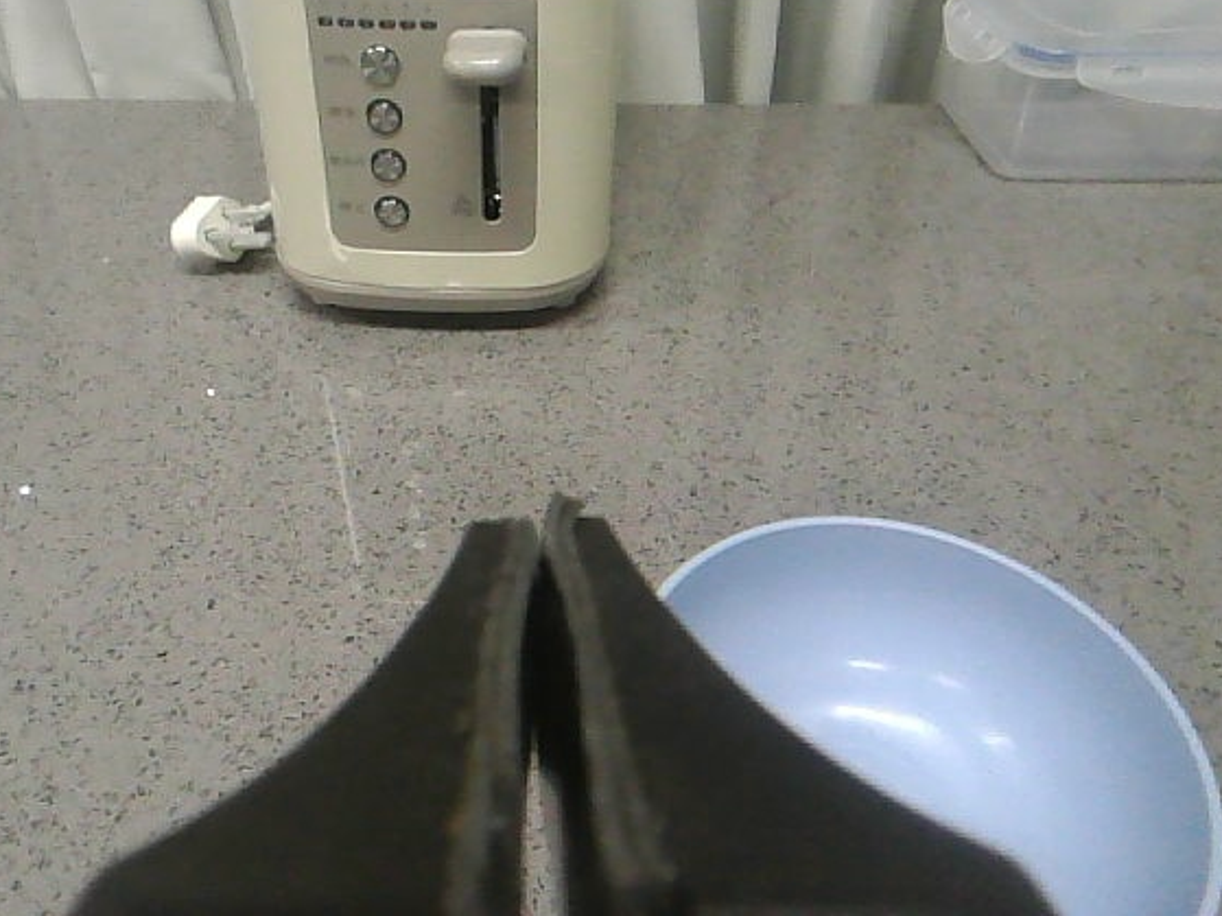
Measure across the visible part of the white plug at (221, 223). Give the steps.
Physical size ~ 3.0 cm
Endpoints: (221, 197), (221, 261)
Size in pixels = 261 - 197 = 64 px
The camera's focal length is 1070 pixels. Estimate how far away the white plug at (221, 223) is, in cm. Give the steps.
Distance = focal length * physical size / size in pixels = 1070 * 3.0 / 64 = 50.2 cm
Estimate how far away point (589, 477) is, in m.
0.40
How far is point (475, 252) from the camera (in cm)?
44.7
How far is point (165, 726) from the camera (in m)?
0.32
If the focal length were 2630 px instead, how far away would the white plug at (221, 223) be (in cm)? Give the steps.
Distance = focal length * physical size / size in pixels = 2630 * 3.0 / 64 = 123.3 cm
